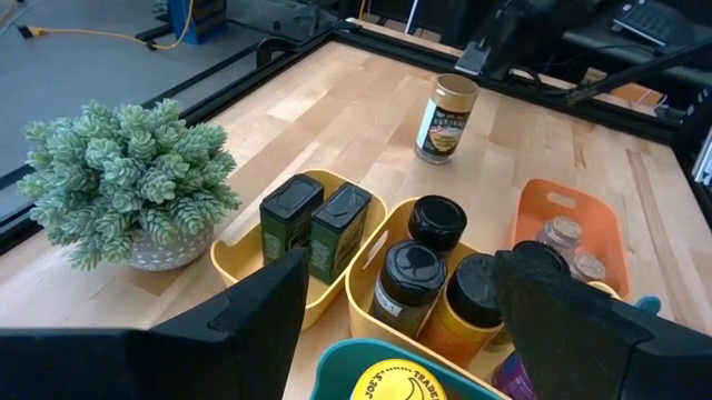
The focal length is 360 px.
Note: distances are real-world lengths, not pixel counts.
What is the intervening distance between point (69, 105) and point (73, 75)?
33.3cm

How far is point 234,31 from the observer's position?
112.87 inches

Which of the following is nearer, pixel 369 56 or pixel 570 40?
pixel 369 56

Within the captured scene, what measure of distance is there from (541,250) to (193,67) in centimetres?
260.0

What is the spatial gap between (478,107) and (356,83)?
0.233 meters

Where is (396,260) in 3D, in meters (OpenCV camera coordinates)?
(0.026, 0.039, 0.247)

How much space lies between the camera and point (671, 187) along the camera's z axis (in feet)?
1.888

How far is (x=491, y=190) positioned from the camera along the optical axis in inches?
19.58

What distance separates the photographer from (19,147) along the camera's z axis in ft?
5.304

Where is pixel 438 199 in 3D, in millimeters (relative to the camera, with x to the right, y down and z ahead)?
(66, -4, 298)

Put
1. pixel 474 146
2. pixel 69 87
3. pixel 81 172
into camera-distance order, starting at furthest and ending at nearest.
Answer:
pixel 69 87 > pixel 474 146 > pixel 81 172

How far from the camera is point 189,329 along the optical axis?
60 mm

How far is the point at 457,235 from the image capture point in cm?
28.1

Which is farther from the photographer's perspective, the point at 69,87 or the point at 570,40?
the point at 69,87

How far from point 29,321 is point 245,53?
266.3cm

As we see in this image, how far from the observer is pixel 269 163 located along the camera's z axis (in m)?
0.464

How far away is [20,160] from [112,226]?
1.861 meters

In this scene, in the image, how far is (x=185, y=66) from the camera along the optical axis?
2.355 metres

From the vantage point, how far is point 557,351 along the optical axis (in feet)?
0.243

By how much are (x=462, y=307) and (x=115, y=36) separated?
3154 millimetres

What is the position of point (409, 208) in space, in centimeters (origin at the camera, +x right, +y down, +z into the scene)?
(4.7, 0.4, 33.4)

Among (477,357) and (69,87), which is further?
(69,87)

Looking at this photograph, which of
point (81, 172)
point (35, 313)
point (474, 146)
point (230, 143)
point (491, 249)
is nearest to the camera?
point (81, 172)
